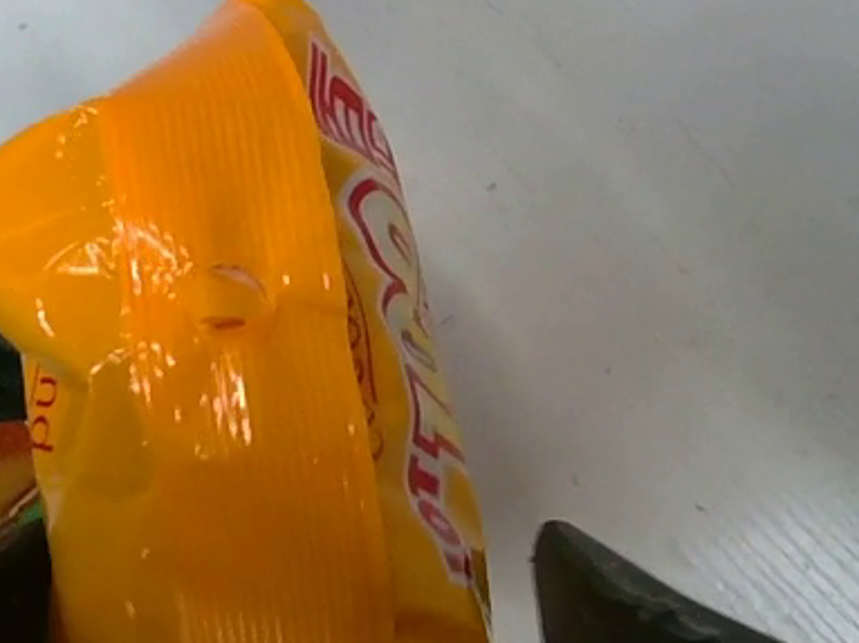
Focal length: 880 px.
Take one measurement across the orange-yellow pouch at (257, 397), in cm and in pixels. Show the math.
Physical span: about 5.2 cm
Opposite edges: (34, 460), (431, 349)
Apparent span = sqrt((431 - 34)^2 + (460 - 349)^2) = 412 px
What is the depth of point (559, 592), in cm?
13.8
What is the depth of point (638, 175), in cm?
24.5
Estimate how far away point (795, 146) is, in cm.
21.8
